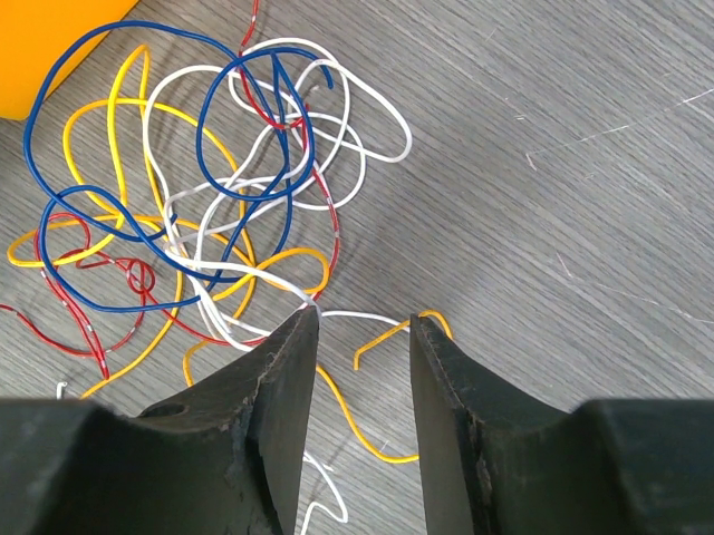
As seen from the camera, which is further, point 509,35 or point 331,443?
point 331,443

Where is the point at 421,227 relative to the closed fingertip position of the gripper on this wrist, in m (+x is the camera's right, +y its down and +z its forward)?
(0.027, -0.034, 0.059)

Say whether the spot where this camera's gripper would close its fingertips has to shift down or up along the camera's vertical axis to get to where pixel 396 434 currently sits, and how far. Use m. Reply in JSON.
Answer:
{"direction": "down", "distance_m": 0.060}

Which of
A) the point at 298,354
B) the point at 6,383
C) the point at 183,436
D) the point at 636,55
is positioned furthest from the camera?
the point at 6,383

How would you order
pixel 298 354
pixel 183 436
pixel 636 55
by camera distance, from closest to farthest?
pixel 183 436 → pixel 298 354 → pixel 636 55

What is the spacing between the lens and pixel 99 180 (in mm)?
211

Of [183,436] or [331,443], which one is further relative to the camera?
[331,443]

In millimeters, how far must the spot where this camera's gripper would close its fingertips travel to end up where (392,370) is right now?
76

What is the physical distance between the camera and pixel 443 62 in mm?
199

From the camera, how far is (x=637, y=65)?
0.196 meters

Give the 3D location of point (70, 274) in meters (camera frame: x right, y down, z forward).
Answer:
(-0.127, 0.003, 0.217)

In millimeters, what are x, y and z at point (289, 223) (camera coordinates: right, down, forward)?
(-29, -19, 208)

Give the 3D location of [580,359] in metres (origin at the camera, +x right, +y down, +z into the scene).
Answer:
(0.101, 0.042, 0.214)

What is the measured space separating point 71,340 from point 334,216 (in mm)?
132

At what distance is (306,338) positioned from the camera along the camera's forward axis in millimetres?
126

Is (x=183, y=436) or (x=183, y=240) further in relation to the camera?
(x=183, y=240)

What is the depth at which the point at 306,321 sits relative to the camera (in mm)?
135

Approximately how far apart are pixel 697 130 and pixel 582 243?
6.7 centimetres

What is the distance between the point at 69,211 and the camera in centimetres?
19.9

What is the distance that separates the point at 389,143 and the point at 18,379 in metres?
0.201

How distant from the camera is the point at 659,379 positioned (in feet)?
0.702

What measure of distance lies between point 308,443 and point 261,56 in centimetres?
17.2

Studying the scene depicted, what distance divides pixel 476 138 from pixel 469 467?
0.551ft

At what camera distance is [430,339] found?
0.117m

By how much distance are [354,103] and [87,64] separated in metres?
0.113

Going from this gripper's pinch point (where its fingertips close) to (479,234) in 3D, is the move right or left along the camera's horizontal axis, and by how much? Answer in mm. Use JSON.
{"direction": "right", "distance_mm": 52}

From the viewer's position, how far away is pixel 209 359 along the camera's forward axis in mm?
220
